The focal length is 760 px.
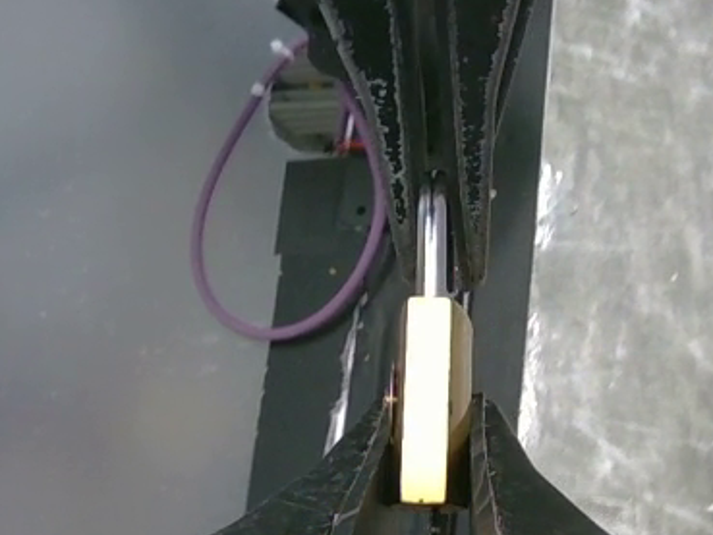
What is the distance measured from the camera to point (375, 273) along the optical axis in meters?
0.472

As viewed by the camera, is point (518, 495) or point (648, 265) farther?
point (648, 265)

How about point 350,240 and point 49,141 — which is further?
point 49,141

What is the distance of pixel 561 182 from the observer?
448 millimetres

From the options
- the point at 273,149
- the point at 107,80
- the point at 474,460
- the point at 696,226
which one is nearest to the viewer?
the point at 474,460

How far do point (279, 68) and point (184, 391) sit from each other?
227mm

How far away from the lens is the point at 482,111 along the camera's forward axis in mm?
124

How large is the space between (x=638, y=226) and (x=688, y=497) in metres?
0.153

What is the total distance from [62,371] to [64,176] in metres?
0.148

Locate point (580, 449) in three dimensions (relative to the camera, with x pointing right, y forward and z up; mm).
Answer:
(121, 395, -98)

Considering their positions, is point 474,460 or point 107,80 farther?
point 107,80

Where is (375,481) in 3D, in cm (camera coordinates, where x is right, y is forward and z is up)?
(0.3, 10.2, -2.9)

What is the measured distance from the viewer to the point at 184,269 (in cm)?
52.7

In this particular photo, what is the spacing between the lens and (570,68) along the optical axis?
47.0 centimetres

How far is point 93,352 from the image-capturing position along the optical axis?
53.3cm

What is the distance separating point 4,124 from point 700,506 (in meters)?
0.570

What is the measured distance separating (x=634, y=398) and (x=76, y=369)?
0.365 m

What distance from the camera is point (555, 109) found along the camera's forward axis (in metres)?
0.466

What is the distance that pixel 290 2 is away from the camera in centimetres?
39.1

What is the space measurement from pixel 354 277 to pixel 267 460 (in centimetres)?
12.1

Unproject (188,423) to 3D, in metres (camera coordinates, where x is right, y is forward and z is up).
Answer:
(-0.104, 0.487, -0.098)

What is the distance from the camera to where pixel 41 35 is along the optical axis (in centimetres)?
65.2

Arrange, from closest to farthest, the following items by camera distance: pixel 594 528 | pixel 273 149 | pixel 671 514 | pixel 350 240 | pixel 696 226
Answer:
pixel 594 528
pixel 671 514
pixel 696 226
pixel 350 240
pixel 273 149
